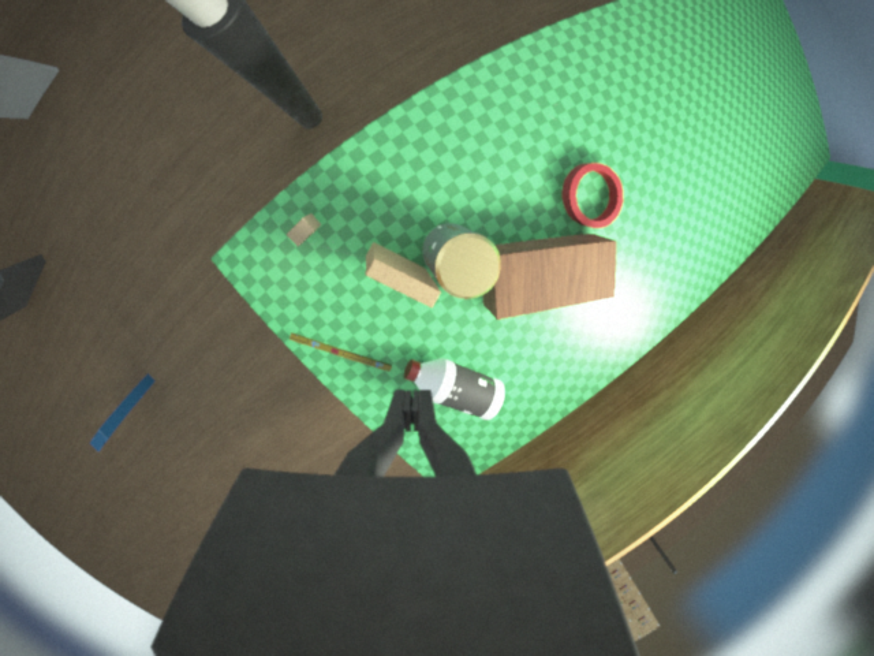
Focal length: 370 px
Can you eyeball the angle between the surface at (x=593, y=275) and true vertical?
90°
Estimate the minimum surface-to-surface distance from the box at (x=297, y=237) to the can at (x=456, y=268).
5.4 in
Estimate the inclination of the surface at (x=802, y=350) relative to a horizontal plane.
90°
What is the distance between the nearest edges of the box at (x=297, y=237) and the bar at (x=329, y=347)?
5.3 in
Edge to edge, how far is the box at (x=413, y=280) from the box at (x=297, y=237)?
2.8 in
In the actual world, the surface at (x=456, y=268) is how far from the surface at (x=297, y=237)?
7.3 in
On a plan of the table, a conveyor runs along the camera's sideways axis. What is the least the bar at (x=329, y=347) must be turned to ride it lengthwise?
24°
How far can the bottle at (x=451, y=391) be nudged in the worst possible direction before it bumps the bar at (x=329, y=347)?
0.9 in
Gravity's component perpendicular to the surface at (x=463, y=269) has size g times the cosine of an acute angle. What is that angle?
0°
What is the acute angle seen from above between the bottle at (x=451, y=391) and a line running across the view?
28°
